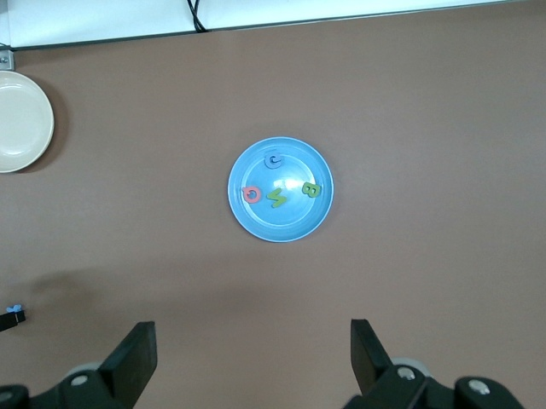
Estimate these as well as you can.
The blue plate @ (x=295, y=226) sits 63.3 cm from the camera.
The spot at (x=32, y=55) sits 66.9 cm from the camera.
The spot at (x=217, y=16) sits 65.8 cm from the camera.
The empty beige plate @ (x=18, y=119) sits 66.1 cm from the camera.
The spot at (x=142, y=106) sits 65.9 cm from the camera.
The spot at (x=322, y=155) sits 64.7 cm from the camera.
